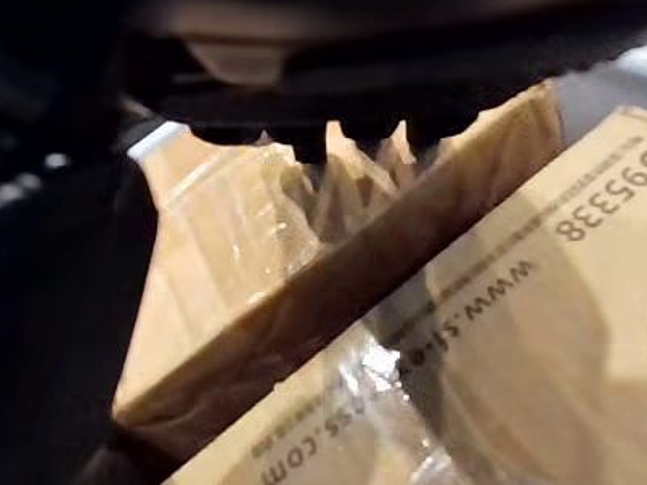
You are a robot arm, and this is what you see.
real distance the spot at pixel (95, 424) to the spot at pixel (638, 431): 13 centimeters
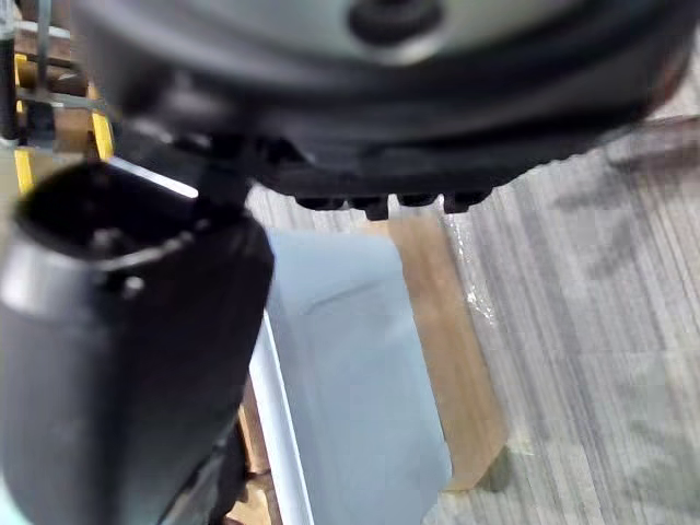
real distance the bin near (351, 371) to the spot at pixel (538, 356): 45 centimeters
